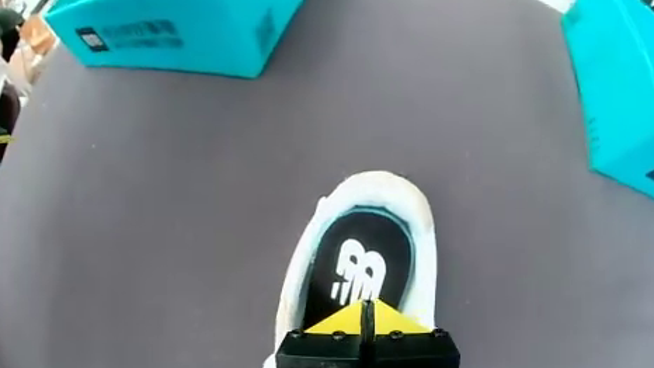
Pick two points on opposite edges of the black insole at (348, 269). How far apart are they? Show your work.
True size ≈ 5.5 cm
Edges: (311, 266), (409, 275)
Size in the image = √((409 - 311)² + (275 - 266)²) = 98 px
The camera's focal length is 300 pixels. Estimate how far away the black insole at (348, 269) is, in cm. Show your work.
Depth = focal length × true size / size in the image = 300 × 5.5 / 98 = 16.8 cm
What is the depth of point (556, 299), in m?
0.251
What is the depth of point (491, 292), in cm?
24.9
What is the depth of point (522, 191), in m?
0.279
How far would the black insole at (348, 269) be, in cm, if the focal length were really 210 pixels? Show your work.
Depth = focal length × true size / size in the image = 210 × 5.5 / 98 = 11.8 cm
